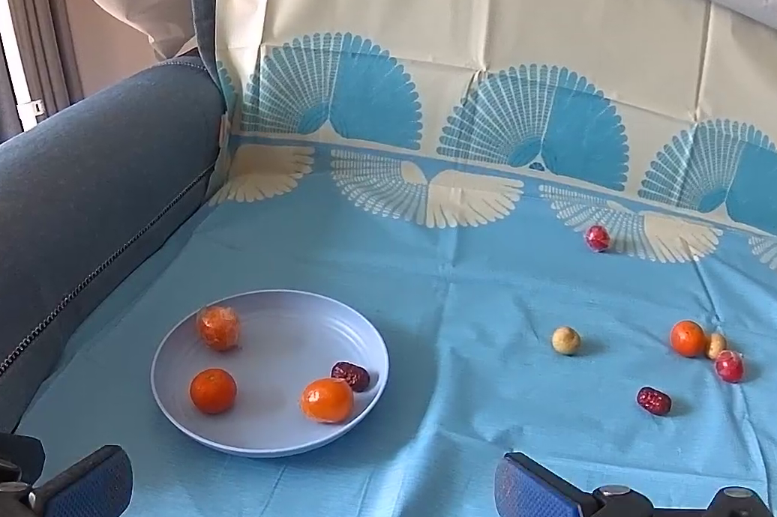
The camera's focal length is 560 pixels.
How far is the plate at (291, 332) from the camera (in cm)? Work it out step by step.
Actual size ≈ 19.8 cm
Edge pixels: (151, 373), (387, 373)
Apparent size = 387 - 151 = 236 px
Depth = focal length * actual size / apparent size = 560 * 19.8 / 236 = 47.0 cm
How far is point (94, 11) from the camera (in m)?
0.993
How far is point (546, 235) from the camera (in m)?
0.647
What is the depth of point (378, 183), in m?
0.754
